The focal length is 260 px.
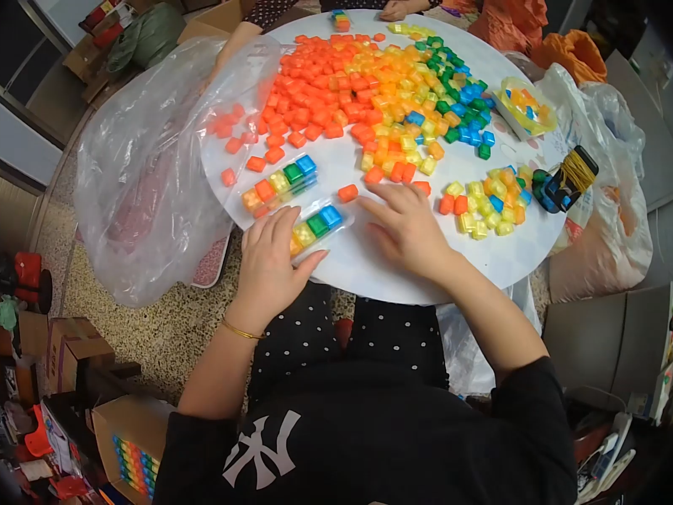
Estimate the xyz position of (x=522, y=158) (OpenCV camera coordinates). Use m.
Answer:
(0.373, -0.182, 0.390)

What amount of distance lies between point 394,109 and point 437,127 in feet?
0.256

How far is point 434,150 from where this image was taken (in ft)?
1.247

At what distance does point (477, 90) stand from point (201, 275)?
0.697 meters

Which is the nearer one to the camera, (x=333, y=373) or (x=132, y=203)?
(x=333, y=373)

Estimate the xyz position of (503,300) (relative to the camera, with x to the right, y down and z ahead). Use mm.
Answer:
(213, 61, 274)

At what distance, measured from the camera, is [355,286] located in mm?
346

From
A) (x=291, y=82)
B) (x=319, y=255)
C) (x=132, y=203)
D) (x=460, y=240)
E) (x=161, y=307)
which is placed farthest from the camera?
(x=161, y=307)

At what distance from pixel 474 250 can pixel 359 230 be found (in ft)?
0.608

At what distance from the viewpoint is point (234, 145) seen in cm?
39.7

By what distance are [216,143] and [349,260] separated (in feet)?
1.056

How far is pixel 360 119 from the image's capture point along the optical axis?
38.6 cm

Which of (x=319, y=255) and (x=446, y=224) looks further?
(x=446, y=224)

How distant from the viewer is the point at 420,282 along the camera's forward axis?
347mm

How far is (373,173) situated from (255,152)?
0.649 ft

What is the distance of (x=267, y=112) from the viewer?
40.6 centimetres

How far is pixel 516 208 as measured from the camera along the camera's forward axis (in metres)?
0.356

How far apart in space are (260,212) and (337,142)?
0.172m

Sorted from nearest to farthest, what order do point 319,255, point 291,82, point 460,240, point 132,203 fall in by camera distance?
point 319,255 < point 460,240 < point 291,82 < point 132,203

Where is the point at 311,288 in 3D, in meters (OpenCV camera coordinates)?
(-0.046, 0.068, 0.483)

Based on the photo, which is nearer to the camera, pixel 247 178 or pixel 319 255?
pixel 319 255

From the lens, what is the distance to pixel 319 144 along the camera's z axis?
15.75 inches

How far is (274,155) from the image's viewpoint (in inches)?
15.32
